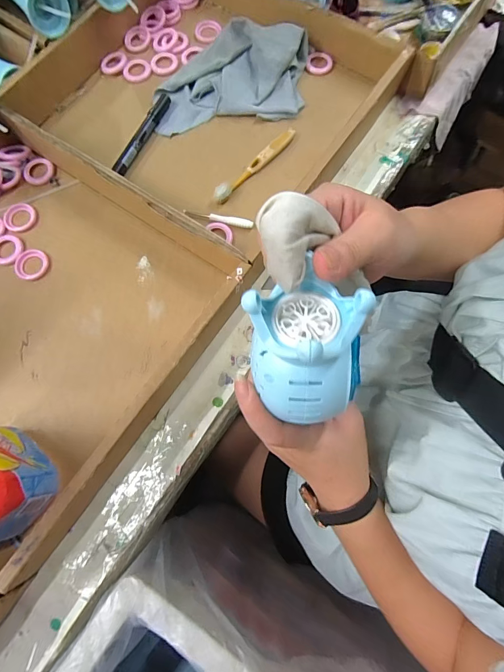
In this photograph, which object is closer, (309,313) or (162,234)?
(309,313)

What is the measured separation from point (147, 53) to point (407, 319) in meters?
0.502

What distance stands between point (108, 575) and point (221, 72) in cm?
57.9

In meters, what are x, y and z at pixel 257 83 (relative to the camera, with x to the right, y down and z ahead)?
(0.006, -0.322, 0.448)

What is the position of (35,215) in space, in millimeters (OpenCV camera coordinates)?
(-259, -144, 418)

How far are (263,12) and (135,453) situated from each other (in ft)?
1.933

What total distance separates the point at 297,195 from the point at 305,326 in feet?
0.223

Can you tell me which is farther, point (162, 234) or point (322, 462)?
point (162, 234)

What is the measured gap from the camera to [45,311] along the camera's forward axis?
38.5cm

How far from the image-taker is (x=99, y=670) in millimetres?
286

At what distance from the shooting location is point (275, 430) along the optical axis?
213 mm

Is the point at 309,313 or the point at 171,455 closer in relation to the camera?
the point at 309,313

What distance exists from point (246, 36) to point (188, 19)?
5.20 inches

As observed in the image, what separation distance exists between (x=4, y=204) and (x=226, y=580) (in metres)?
0.543

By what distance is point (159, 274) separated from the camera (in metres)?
0.398

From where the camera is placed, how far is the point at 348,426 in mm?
250

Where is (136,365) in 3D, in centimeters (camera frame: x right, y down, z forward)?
(-12.2, 3.1, 36.8)

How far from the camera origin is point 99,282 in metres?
0.396

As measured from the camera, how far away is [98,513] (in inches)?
13.23

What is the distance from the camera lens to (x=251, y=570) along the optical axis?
0.538 m

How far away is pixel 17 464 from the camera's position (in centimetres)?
28.4

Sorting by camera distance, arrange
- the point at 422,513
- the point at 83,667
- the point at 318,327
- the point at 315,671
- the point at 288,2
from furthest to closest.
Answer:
the point at 288,2, the point at 315,671, the point at 83,667, the point at 422,513, the point at 318,327

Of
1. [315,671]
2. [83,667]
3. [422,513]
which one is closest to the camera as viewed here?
[422,513]
